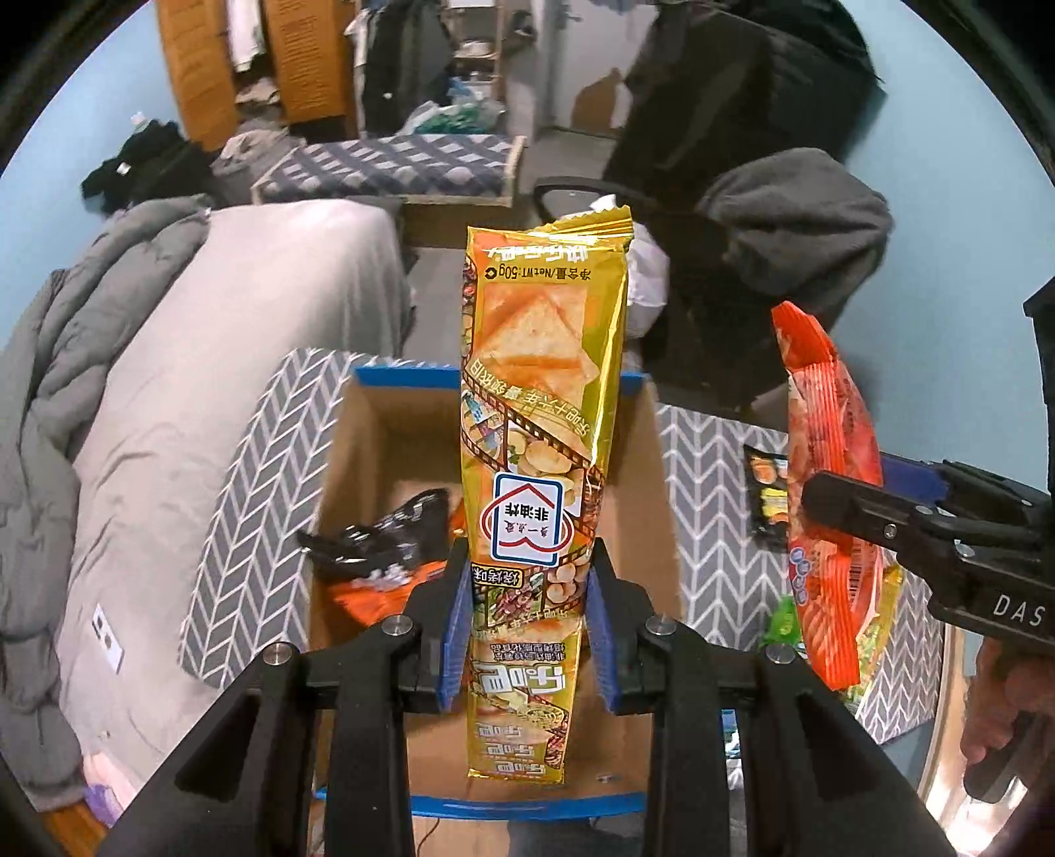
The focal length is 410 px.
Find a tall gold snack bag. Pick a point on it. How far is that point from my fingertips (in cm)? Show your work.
Where the fingertips would meet: at (523, 550), depth ≈ 13.1 cm
Tall gold snack bag: at (541, 422), depth ≈ 9.5 cm
Forward = object depth - fingertip depth = 9.5 - 13.1 = -3.6 cm
Right of the fingertips ≈ 0.4 cm
Down from the fingertips ≈ -4.0 cm
Total distance = √(forward² + right² + down²) = √((-3.6)² + 0.4² + (-4.0)²) = 5.4 cm
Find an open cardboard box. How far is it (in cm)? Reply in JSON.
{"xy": [370, 435], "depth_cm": 31.5}
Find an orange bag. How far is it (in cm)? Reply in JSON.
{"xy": [817, 423], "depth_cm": 12.3}
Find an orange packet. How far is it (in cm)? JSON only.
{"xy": [383, 592], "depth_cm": 21.1}
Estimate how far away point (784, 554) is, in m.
0.34
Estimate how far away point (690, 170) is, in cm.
74.8
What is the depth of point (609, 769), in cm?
23.1
